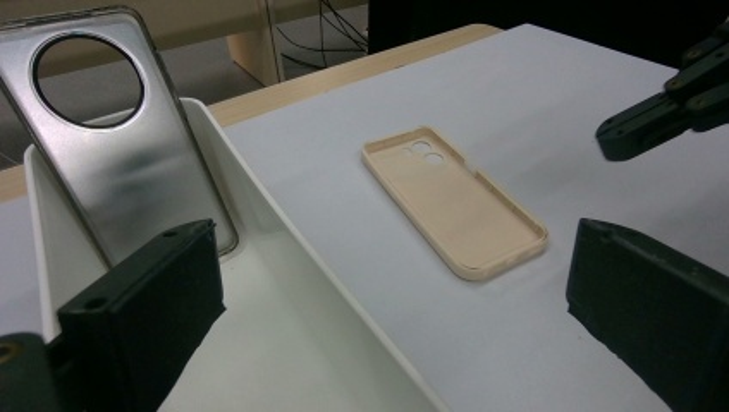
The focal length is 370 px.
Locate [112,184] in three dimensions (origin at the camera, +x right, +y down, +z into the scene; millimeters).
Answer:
(-153, -13, 226)

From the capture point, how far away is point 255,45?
5.927 ft

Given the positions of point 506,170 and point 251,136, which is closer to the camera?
point 506,170

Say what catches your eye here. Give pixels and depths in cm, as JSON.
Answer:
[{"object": "silver phone case", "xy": [121, 129], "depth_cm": 22.6}]

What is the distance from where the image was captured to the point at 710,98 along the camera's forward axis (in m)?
0.196

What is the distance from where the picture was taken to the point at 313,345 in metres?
0.217

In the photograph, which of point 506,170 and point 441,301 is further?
point 506,170

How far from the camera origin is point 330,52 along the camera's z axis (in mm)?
2172

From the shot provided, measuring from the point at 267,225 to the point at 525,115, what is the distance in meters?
0.333

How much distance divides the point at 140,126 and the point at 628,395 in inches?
12.67

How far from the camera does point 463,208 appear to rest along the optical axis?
30.4 centimetres

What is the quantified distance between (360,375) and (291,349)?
0.061 m

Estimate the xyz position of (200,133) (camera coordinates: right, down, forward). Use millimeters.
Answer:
(-111, -50, 253)

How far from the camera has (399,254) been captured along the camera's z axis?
27.0 cm

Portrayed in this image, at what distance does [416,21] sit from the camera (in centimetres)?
147.2

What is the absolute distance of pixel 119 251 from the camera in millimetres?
231

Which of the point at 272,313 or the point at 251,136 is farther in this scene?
the point at 251,136

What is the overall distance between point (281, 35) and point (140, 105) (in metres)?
2.355
